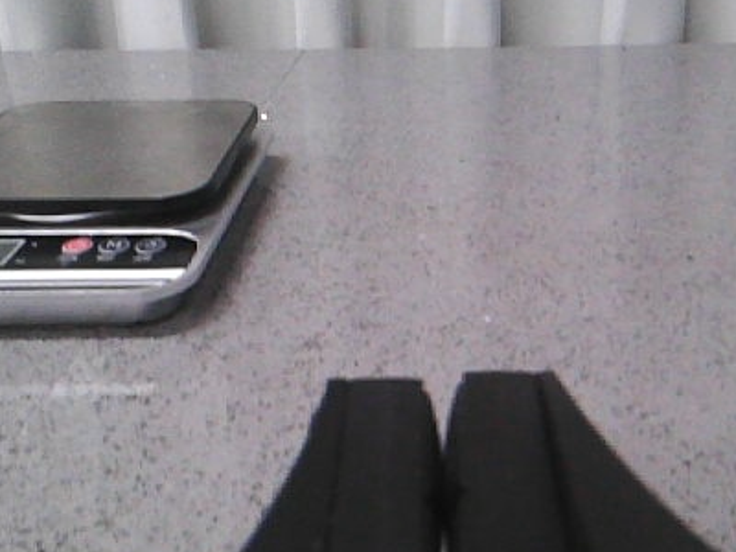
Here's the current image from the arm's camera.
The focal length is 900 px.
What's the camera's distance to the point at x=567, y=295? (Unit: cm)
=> 36.3
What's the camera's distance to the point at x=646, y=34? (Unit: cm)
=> 75.5
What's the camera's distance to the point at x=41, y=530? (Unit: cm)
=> 25.9
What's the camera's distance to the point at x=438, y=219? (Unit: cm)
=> 43.6
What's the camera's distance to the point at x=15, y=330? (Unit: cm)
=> 35.9
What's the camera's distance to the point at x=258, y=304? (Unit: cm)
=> 36.7
